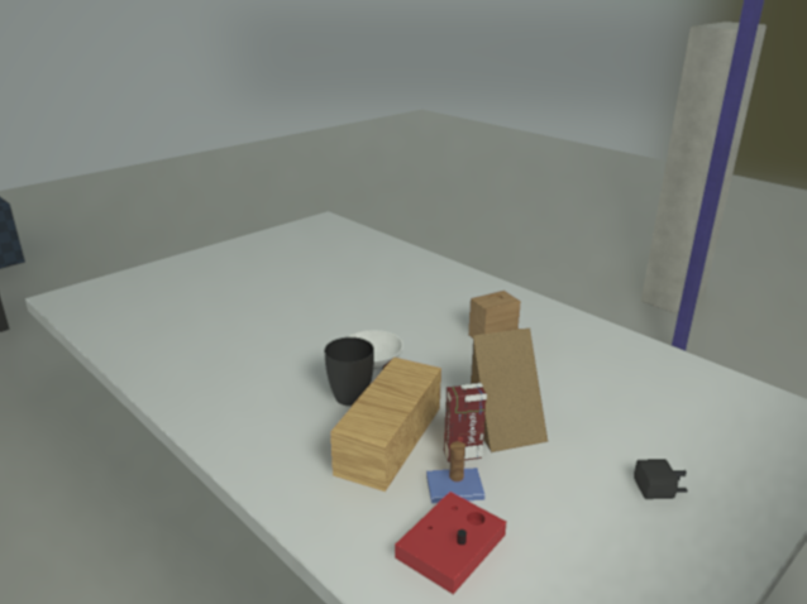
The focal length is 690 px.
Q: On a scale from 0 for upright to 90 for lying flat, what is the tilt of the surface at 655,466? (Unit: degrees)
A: 90 degrees
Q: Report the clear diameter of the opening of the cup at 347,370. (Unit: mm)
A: 71 millimeters
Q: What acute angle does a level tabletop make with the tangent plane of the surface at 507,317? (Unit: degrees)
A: 90 degrees
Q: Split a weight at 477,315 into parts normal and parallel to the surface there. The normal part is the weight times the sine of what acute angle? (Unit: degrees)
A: 0 degrees
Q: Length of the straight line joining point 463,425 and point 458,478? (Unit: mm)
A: 68 millimeters
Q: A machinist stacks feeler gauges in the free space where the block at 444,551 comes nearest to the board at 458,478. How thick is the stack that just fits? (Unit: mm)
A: 5 millimeters
